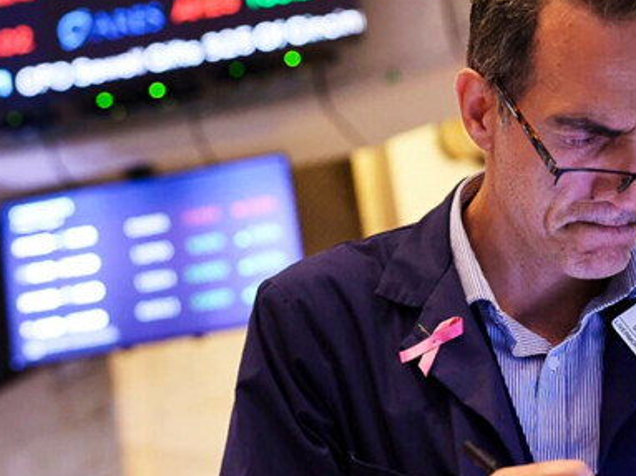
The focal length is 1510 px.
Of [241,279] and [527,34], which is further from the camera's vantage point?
[241,279]

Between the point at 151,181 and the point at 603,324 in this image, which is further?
the point at 151,181

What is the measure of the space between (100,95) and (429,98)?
1.14 meters

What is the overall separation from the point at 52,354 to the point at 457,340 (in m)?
3.80

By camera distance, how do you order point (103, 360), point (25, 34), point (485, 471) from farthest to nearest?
point (103, 360), point (25, 34), point (485, 471)

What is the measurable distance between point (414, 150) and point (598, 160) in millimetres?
4360

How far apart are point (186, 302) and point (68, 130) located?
748mm

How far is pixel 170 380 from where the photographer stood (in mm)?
6068

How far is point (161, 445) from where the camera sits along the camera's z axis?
6.03 m

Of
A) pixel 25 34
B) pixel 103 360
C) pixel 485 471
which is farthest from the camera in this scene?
pixel 103 360

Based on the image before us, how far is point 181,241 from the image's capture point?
17.4 ft

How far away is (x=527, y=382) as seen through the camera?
1681 mm

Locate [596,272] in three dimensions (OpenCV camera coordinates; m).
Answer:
(0.31, 0.04, 1.67)

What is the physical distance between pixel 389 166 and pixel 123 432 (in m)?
1.52

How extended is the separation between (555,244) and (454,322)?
0.14 m

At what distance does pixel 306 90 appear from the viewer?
519 centimetres

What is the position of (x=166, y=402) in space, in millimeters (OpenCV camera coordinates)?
(-610, 664, 6063)

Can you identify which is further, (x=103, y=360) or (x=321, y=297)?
(x=103, y=360)

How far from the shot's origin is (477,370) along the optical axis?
1.63 meters

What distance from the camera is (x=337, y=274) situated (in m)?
1.75

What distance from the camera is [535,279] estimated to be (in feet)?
5.75

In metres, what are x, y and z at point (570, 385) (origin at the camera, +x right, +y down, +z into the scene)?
(0.28, 0.16, 1.69)

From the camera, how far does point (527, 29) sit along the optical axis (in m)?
1.67
